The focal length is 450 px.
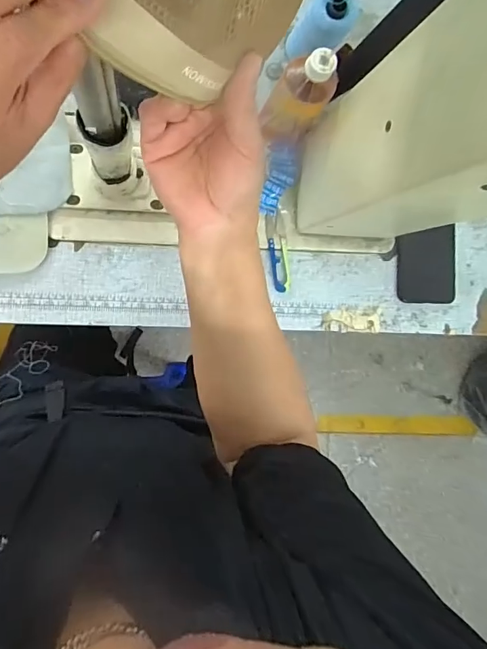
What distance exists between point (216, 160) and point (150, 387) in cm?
42.2

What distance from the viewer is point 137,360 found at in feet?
4.426

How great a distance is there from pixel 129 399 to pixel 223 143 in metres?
0.422

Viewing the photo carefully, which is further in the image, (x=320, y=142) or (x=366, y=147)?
(x=320, y=142)

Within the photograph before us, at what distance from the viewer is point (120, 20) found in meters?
0.189

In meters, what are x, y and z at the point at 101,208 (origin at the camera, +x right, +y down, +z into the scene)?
(-0.197, -0.162, 0.594)

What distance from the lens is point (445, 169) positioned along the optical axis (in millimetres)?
345

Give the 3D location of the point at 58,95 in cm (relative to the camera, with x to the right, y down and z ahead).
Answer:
(-9.2, -11.4, 20.3)

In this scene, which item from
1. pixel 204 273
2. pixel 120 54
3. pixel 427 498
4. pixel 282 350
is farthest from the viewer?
pixel 427 498

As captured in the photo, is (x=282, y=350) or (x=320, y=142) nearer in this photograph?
(x=282, y=350)

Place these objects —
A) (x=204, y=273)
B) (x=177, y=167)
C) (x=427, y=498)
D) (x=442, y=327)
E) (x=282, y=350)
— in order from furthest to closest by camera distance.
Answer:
(x=427, y=498), (x=442, y=327), (x=282, y=350), (x=204, y=273), (x=177, y=167)

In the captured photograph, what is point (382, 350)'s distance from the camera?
1.531 m

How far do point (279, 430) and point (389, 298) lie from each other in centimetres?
38.1

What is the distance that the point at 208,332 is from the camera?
0.376m

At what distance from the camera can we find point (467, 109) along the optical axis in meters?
0.315

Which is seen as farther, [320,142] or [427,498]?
[427,498]

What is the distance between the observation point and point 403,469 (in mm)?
1487

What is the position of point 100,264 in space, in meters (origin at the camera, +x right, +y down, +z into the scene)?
(-0.202, -0.086, 0.613)

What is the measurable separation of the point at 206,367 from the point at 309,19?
0.480 m

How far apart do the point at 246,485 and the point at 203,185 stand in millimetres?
220

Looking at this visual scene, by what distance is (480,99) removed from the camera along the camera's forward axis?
302 millimetres

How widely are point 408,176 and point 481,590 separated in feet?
4.430

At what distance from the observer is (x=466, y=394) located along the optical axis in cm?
149.9
